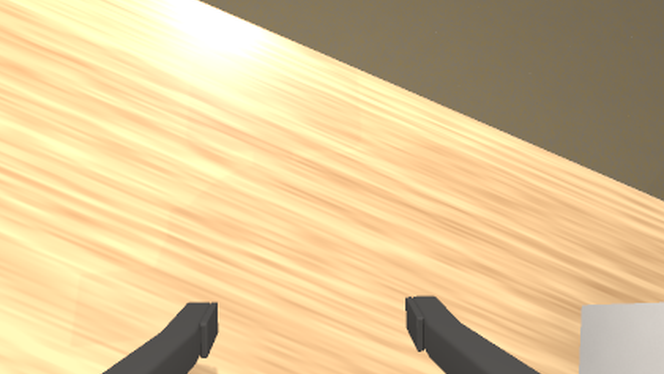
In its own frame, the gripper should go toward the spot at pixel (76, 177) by 3.4 inches to the left and 1.6 inches up.
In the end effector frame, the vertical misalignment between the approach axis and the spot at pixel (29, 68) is 3.2 inches up.
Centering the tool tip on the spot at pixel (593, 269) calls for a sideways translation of 4.7 inches to the right.
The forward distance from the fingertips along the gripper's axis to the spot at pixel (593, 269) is 1.7 inches.
